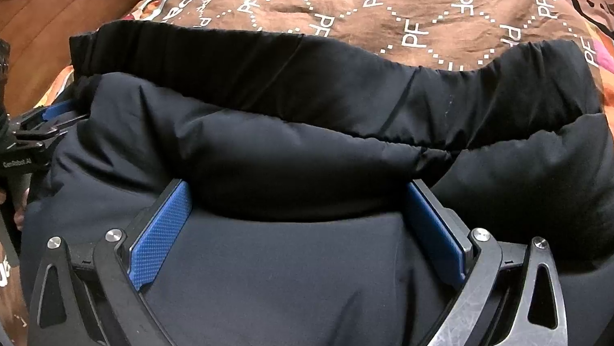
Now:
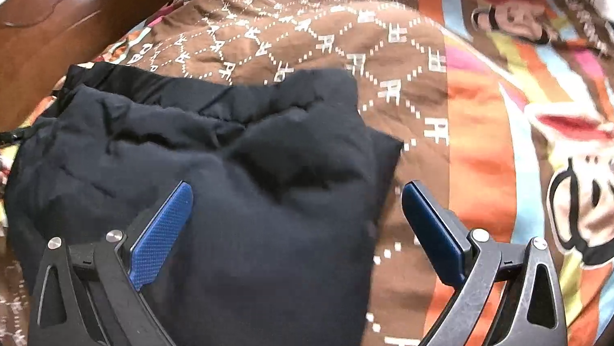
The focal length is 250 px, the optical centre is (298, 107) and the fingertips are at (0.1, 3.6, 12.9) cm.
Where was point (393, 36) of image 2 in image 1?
[543, 10]
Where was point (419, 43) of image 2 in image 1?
[569, 25]
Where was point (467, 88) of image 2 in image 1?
out of view
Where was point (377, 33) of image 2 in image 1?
[523, 2]
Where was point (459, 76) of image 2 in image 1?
[607, 76]
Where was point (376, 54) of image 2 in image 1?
[532, 29]
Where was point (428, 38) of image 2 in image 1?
[574, 21]
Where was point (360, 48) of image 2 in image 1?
[510, 18]
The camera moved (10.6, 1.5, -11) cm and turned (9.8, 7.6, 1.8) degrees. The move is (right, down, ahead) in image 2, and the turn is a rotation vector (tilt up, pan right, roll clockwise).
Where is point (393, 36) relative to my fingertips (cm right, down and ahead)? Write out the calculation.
Same point in image 1: (543, 10)
Lens distortion: too large to triangulate
Depth by eye ~ 30.5 cm
Right of the camera ~ 12.7 cm
Down from the camera ~ -9.5 cm
From the fingertips = (right, down, depth) - fingertips = (12.7, -9.5, 30.5) - (0.1, 3.6, 12.9) = (12.6, -13.1, 17.6) cm
Between the fingers? no
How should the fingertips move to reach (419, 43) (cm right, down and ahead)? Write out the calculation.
Same point in image 1: (569, 25)
Lens distortion: too large to triangulate
Depth by eye ~ 28.4 cm
Right of the camera ~ 15.5 cm
Down from the camera ~ -8.2 cm
From the fingertips = (right, down, depth) - fingertips = (15.5, -8.2, 28.4) - (0.1, 3.6, 12.9) = (15.4, -11.8, 15.5) cm
Between the fingers? no
